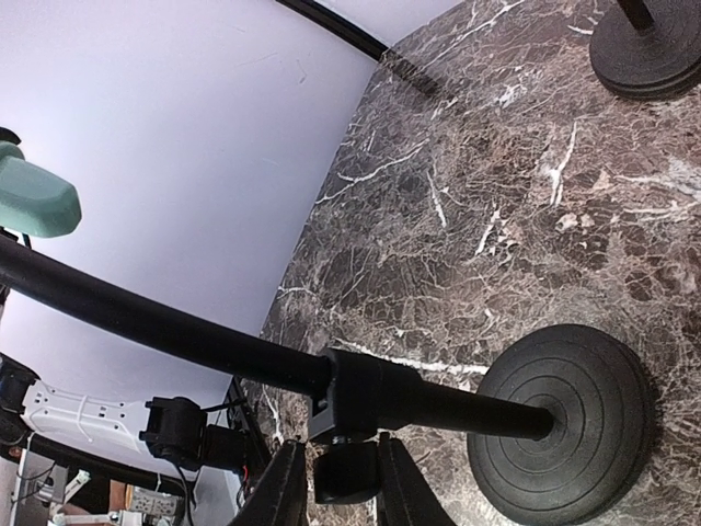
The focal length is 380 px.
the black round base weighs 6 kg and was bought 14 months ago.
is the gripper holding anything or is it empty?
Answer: the fingers look closed around a dark cylindrical part below the black clamp.
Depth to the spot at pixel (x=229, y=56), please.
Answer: Roughly 23.9 inches
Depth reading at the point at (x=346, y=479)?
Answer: Roughly 3.2 inches
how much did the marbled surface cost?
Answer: there's no way to tell its price from the photo.
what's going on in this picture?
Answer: a tilted close-up shows a black gripper at a black pole structure with round bases on a brown marbled surface, with a pale wall and some robotic-looking equipment off to the left.
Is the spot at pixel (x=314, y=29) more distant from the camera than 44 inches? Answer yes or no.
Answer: No
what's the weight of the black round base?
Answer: it weighs 6 kg, going by the info given.
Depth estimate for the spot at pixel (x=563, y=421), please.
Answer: Roughly 5.9 inches
